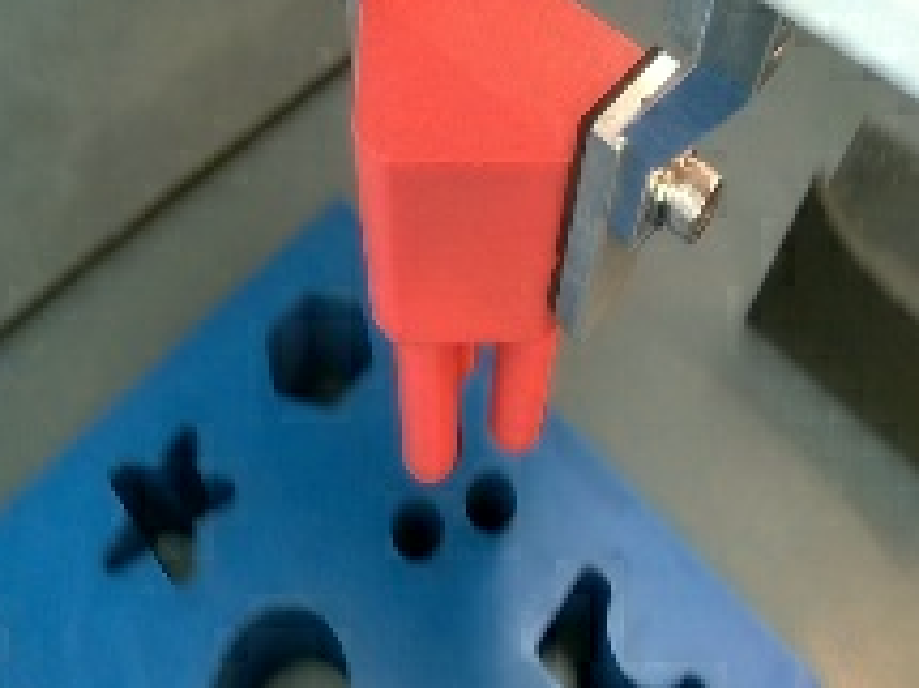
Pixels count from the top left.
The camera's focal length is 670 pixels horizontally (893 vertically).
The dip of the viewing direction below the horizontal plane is 56 deg.
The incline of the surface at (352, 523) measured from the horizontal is 0 deg.
